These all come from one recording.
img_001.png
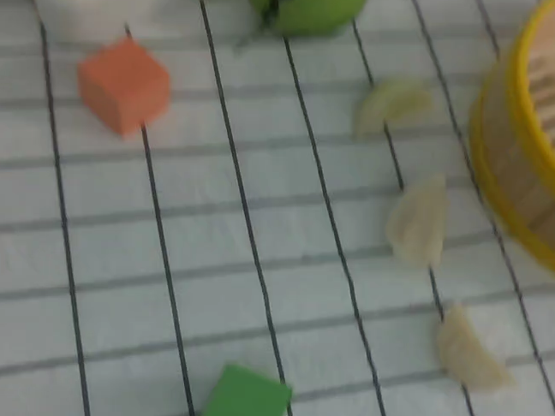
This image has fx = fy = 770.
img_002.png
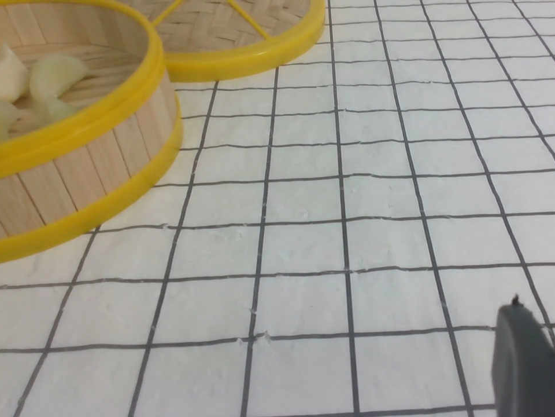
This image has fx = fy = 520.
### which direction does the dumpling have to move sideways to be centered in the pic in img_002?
Right

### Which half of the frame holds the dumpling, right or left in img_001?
Right

